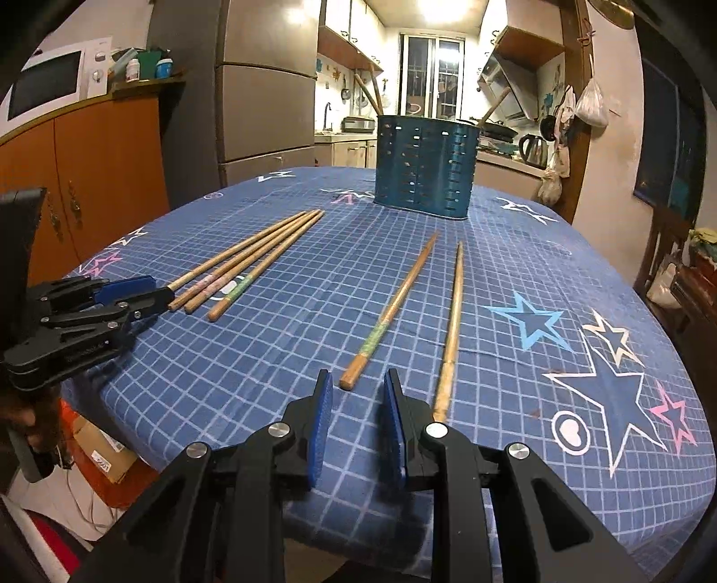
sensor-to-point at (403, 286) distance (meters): 0.206
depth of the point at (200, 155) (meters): 0.747
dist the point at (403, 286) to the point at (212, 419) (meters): 0.157
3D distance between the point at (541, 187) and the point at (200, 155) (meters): 1.579
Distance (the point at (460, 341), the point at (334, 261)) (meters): 0.132
